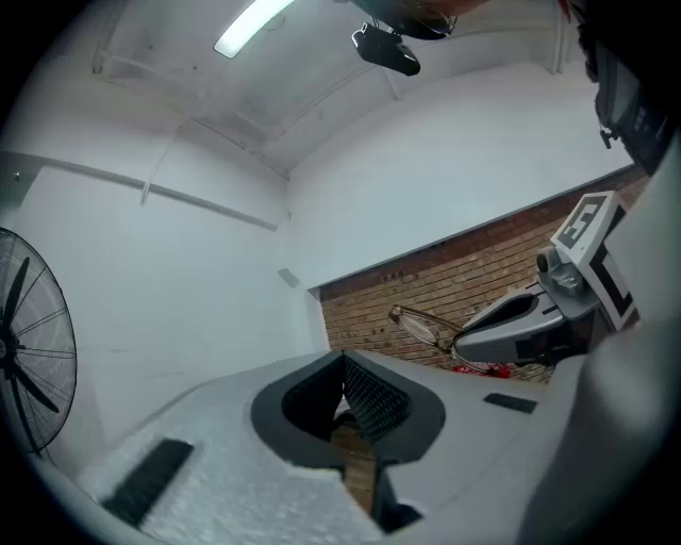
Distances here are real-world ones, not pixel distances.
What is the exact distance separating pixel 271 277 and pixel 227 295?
0.469 m

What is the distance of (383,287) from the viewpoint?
51.45 inches

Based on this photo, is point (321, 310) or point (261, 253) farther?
point (321, 310)

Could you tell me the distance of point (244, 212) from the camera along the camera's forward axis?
51.96 inches

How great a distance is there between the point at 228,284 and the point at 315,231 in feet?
3.073

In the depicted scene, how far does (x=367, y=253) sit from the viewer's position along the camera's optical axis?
126.1 cm

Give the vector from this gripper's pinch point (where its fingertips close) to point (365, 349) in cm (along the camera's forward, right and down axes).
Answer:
(121.3, 21.1, 63.1)

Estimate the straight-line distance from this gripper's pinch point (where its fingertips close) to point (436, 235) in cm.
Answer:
114.7

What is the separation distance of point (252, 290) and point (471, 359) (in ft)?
4.694

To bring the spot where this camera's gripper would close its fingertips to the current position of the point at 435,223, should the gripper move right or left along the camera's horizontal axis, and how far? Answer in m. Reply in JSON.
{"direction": "right", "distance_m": 0.662}

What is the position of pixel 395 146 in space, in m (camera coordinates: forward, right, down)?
(1.226, 0.508, -1.173)

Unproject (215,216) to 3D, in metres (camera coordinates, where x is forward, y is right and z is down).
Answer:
(1.127, -1.069, -0.475)

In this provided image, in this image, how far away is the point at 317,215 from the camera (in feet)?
5.254

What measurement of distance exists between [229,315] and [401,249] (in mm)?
1355

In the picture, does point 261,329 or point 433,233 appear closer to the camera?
point 433,233

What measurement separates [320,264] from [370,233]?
21.58 inches

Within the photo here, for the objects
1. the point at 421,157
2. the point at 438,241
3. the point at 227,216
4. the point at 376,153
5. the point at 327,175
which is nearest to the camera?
the point at 438,241

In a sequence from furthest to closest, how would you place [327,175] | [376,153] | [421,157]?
[327,175]
[376,153]
[421,157]

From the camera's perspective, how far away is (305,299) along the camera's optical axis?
1526mm

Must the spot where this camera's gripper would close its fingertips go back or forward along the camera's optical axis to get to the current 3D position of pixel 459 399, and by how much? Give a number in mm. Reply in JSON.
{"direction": "back", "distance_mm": 70}

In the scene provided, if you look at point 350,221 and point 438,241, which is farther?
point 350,221

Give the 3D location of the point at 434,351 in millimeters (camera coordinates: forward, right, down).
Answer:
(1017, 695, 591)

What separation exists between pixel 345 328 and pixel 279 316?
620 mm

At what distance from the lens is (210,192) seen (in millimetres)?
1056

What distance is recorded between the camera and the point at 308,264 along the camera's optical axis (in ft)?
5.201

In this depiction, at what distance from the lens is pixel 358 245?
1.315 m

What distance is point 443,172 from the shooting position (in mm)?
995
